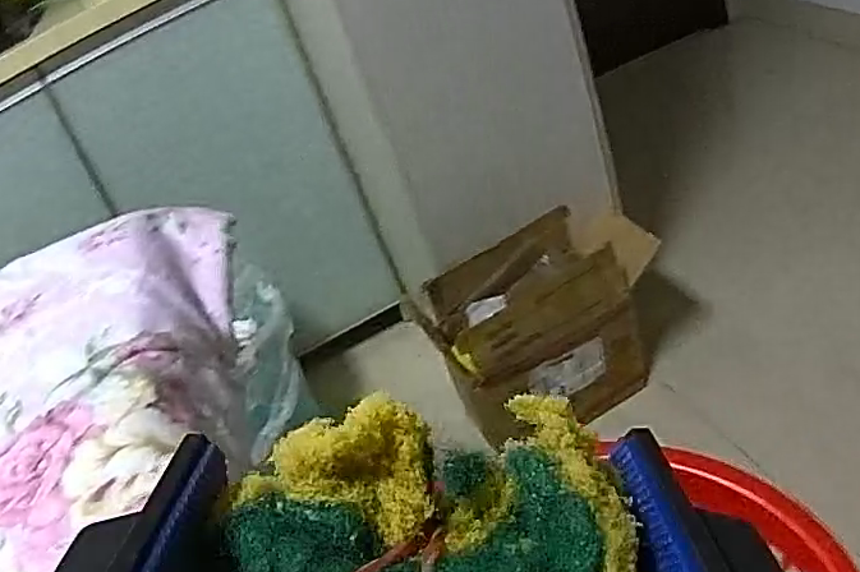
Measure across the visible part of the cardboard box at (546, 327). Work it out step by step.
Physical size ≈ 29.6 cm
Edges: (454, 379), (639, 276)
Size in the image = sqrt((639 - 454)^2 + (379 - 276)^2) = 212 px
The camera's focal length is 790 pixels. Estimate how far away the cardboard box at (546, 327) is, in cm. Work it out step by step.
Depth = focal length * physical size / size in the image = 790 * 29.6 / 212 = 110.3 cm
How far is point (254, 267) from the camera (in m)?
1.309
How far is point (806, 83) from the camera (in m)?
1.746
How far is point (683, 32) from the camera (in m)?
2.189
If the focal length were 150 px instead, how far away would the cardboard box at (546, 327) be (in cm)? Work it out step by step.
Depth = focal length * physical size / size in the image = 150 * 29.6 / 212 = 20.9 cm
